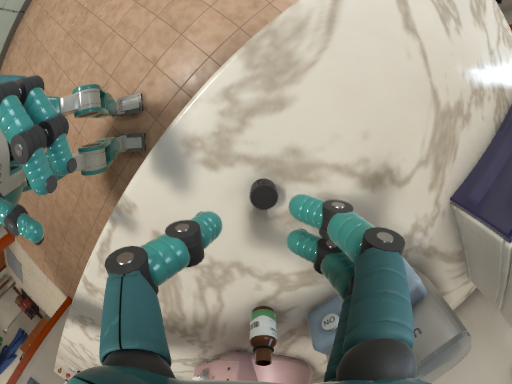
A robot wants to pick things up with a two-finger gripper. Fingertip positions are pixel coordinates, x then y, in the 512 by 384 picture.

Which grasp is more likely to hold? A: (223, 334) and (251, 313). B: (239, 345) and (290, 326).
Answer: B

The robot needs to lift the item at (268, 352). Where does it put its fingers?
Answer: [[239, 336], [287, 336]]

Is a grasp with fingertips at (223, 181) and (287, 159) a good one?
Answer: No

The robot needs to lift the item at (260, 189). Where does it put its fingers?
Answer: [[236, 192], [290, 190]]

